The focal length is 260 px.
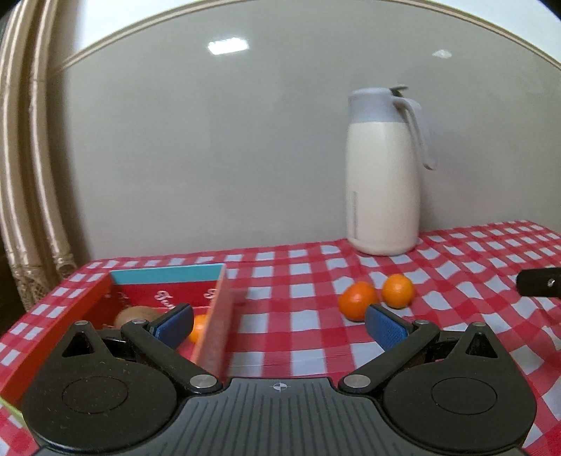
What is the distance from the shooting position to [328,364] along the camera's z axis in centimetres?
21.2

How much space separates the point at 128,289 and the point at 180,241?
0.253 meters

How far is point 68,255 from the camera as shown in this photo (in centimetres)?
50.5

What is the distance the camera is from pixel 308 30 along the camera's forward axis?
0.396 m

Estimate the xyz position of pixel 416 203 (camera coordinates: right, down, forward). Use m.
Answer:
(0.222, -0.064, 0.383)

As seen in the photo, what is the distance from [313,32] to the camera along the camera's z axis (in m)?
0.397

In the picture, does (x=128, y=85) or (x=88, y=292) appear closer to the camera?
(x=88, y=292)

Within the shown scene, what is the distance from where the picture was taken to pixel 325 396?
0.056m

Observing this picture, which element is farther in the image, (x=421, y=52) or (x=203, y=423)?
(x=421, y=52)

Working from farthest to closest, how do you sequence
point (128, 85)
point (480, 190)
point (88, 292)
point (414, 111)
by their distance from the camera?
1. point (480, 190)
2. point (128, 85)
3. point (414, 111)
4. point (88, 292)

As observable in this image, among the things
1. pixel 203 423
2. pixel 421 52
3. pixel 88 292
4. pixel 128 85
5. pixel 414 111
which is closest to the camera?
pixel 203 423

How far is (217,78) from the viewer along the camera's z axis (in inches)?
17.14

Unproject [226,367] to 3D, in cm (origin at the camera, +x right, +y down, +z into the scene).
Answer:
(-4.9, 11.4, 21.8)

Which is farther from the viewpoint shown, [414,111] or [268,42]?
[268,42]

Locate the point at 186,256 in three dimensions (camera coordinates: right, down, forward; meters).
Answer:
(-0.181, 0.028, 0.485)

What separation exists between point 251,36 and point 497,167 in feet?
2.089

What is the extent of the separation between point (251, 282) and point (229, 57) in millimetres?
431

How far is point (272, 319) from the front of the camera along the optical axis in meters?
0.285

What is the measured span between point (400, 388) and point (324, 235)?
1.594 feet

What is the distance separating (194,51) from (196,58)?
0.064 ft

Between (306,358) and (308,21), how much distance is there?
57.8 centimetres

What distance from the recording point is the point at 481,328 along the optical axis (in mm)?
78

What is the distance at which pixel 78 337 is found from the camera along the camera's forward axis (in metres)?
0.071
